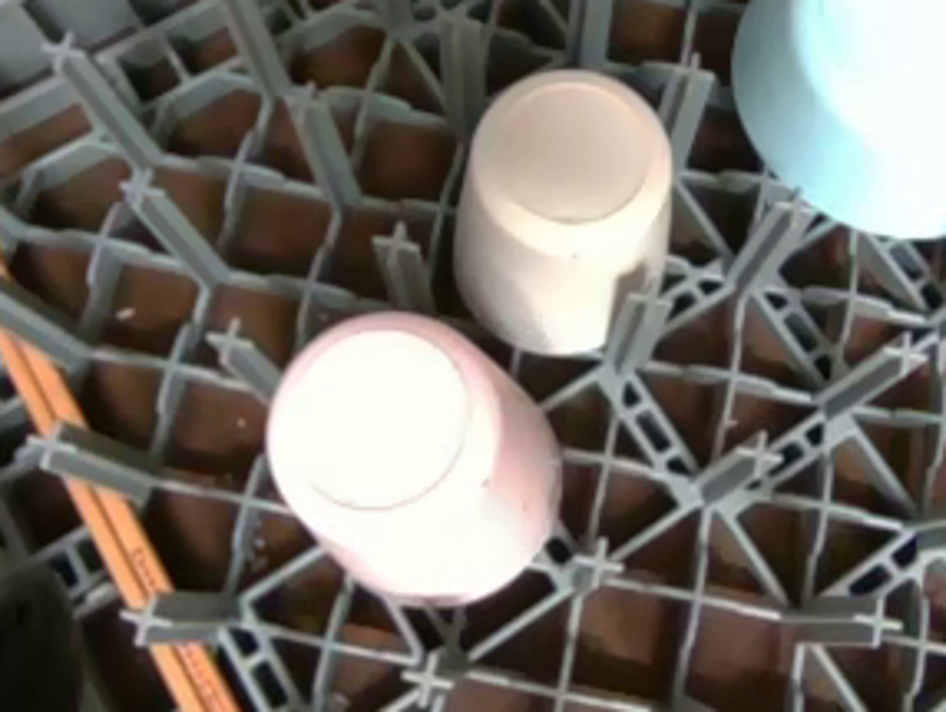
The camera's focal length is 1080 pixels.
If the camera rolled a full turn around its lens axis, which side of the image would the light-blue bowl seen at (911, 31) be on, left or right? Right
If some code reports x(the white cup seen at (567, 197)) > x(the pink cup seen at (411, 438)) for this photo, which way across the image, left or right, does its x-axis run? Right
Would a block dropped immediately to the image-left of the pink cup seen at (411, 438) crowd the space between the pink cup seen at (411, 438) and the white cup seen at (567, 197)? No
Scanning this photo from bottom to top, which do you reach first, the pink cup seen at (411, 438) or the white cup seen at (567, 197)? The pink cup
In photo terms, if a rope tied to the light-blue bowl seen at (911, 31) is pulled leftwards, does the light-blue bowl seen at (911, 31) move toward the centre or away from the centre? Toward the centre
